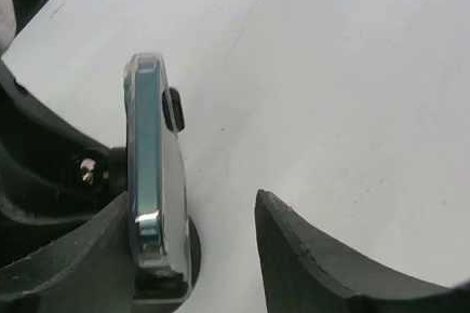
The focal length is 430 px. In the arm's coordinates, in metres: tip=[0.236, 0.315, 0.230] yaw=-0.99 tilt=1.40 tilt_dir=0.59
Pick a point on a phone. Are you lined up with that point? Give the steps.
Phone: pixel (150, 163)
Where the gripper would land if it went straight down: (215, 305)
Error right in the image ~ -0.012 m
Error up in the image ~ 0.000 m
Image right, in the arm's axes = (cos(yaw), sin(yaw)) = (cos(-0.99), sin(-0.99)) = (0.549, -0.836)
Image up, in the arm's axes = (-sin(yaw), cos(yaw)) = (0.836, 0.549)
Move = error right * image right + error up * image up = -0.012 * (0.549, -0.836) + 0.000 * (0.836, 0.549) = (-0.007, 0.010) m
New position = tip + move = (0.236, 0.315) + (-0.007, 0.010) = (0.229, 0.325) m
Distance to move = sqrt((-0.007)**2 + 0.010**2) = 0.012 m
Lined up (within 0.02 m)? 0.012 < 0.02, so yes
